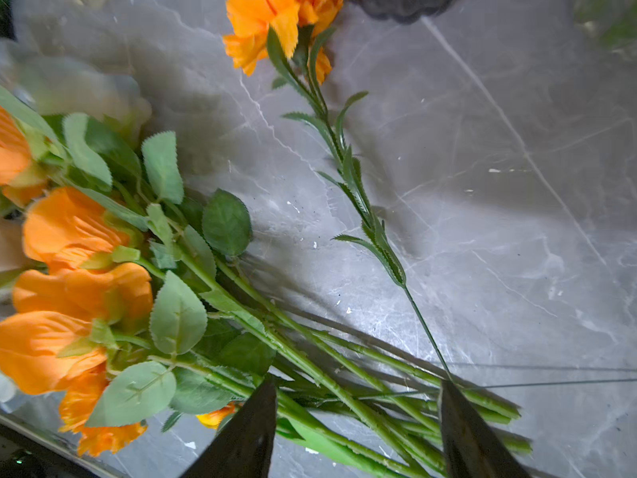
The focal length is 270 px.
how much do we shift the wrist sideways to center the fingers on the marigold located at (104, 439) 173 millimetres to the left
What is the depth gap between the gripper fingertips and the marigold located at (104, 439), along the approach direction only? 45 millimetres
quick one: wrist camera frame, up or down for the fingers to point at the marigold located at (104, 439) Down
